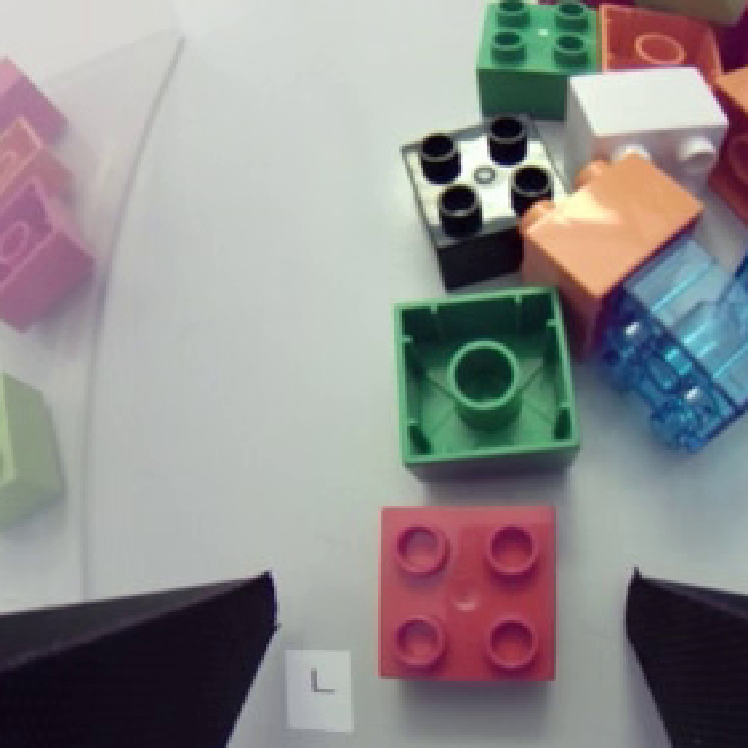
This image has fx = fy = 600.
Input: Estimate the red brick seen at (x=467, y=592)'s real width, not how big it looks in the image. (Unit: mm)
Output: Somewhere near 31 mm.
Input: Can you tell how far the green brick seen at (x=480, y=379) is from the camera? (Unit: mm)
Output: Roughly 117 mm from the viewpoint.
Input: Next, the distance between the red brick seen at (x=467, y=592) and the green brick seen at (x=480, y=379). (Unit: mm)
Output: Best guess: 41 mm.
